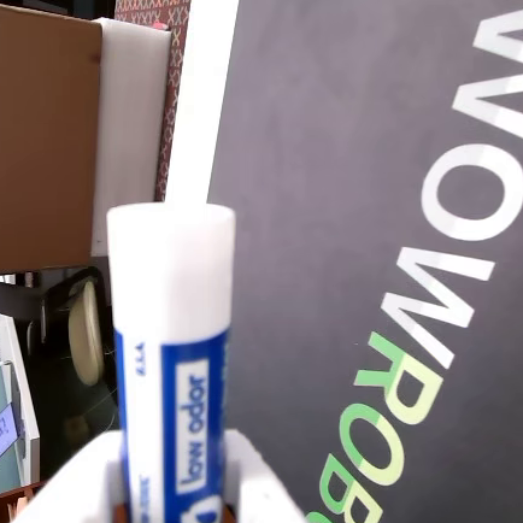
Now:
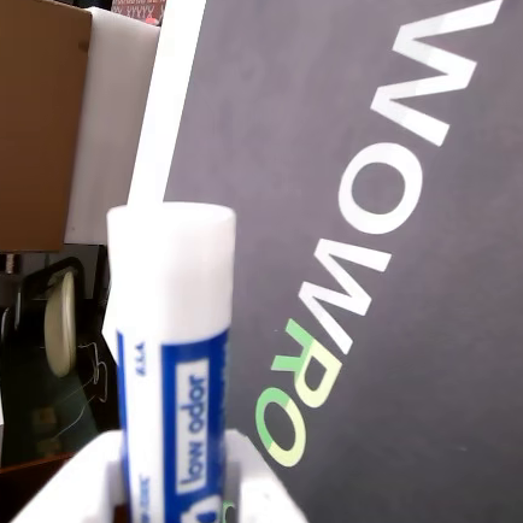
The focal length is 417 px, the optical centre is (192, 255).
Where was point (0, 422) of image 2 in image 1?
[36, 435]
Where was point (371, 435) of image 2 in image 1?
[484, 452]
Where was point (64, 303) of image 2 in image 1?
[87, 312]
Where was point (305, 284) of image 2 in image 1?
[388, 296]
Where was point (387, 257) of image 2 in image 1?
[490, 265]
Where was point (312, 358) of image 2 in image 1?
[405, 373]
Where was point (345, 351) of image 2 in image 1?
[445, 365]
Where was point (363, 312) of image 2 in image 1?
[464, 324]
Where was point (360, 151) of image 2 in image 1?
[444, 153]
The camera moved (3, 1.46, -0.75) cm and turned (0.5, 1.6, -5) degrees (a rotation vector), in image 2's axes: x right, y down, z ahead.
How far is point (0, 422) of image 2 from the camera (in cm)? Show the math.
Match in image 1: (36, 435)
Lens distortion: small
With the camera's turn undone = (36, 435) rotated by (-0.5, -1.6, 5) degrees = (6, 426)
Shift in x = 6 - 0 = 6 px, too small to triangulate
Depth by eye ≈ 171.1 cm
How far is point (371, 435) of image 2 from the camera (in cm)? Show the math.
Match in image 1: (484, 452)
Lens distortion: small
With the camera's turn undone = (484, 452) rotated by (-0.5, -1.6, 5) degrees = (450, 477)
Shift in x = 450 - 371 = 79 px
Pixels from centre = 450 - 192 = 258 px
Depth = (focal length · move right - pixels from centre · move ahead) / shift = (417 · 3 - 258 · (-0.75)) / 79 = (1251 - (-193.5)) / 79 = 1444.5 / 79 = 18.3 cm
